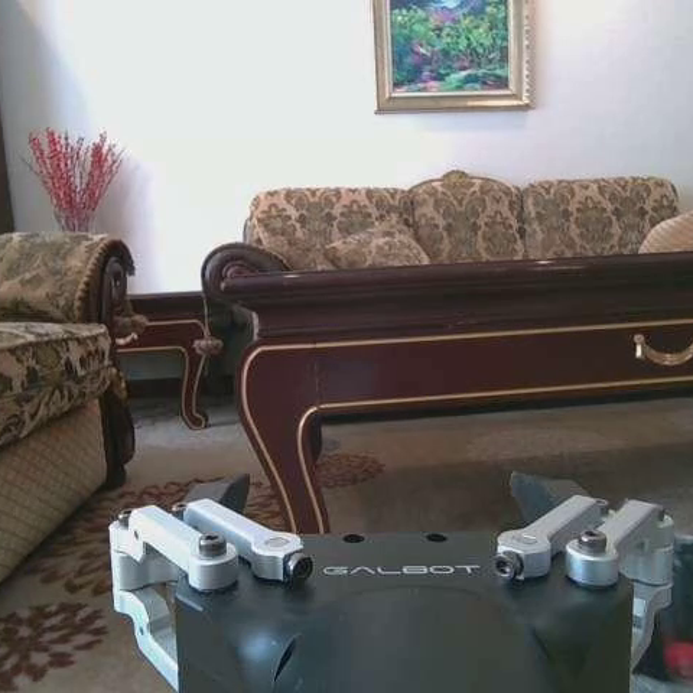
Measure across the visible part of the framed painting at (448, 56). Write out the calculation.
True size: about 76.9 cm
Edge pixels: (376, 56), (529, 56)
Size in pixels = 529 - 376 = 153 px
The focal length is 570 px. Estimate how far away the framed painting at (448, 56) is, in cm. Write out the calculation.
Distance from the camera = focal length * true size / size in pixels = 570 * 76.9 / 153 = 286.5 cm
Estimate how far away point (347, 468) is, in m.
1.532
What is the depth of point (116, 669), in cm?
74.7
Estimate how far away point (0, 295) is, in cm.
127.4
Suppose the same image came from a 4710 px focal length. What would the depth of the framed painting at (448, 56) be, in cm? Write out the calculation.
Distance from the camera = focal length * true size / size in pixels = 4710 * 76.9 / 153 = 2367.3 cm
